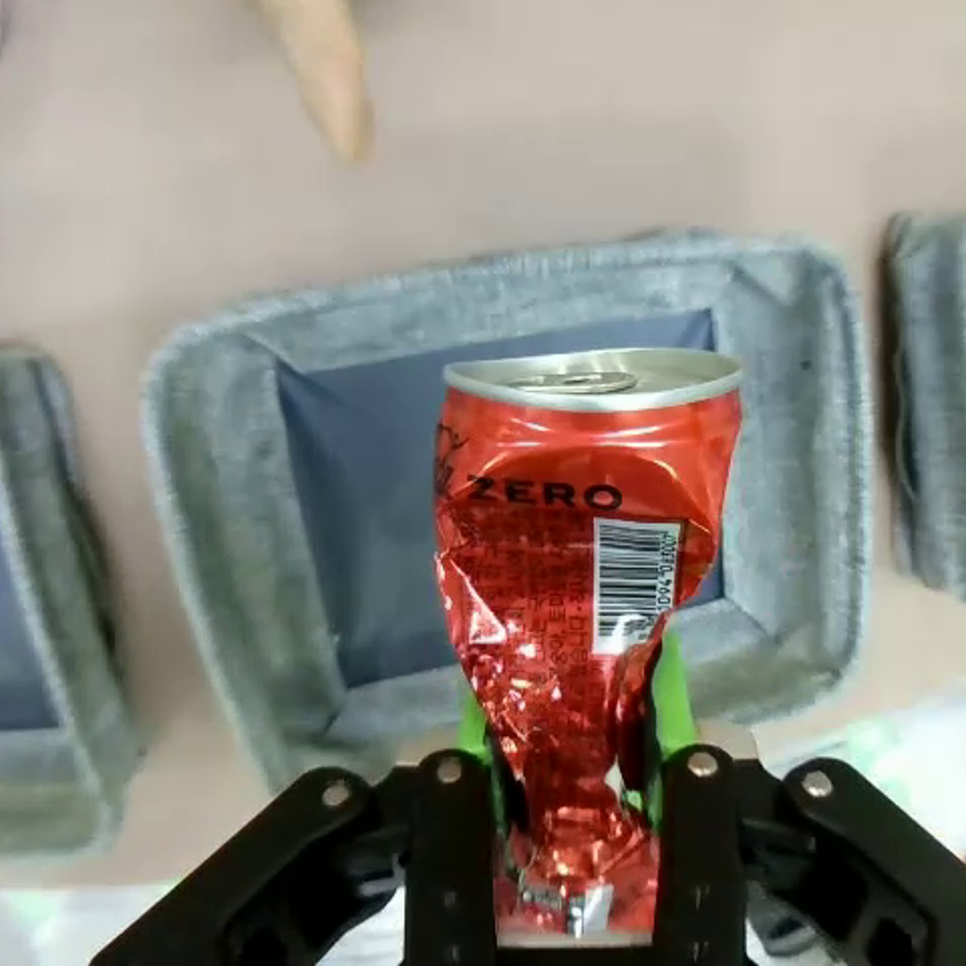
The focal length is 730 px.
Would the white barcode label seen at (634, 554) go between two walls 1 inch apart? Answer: Yep
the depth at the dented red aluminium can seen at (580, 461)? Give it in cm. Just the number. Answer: 11.1
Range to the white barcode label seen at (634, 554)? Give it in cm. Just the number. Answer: 11.4
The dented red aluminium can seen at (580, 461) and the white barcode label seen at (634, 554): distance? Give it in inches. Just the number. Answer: 0.7
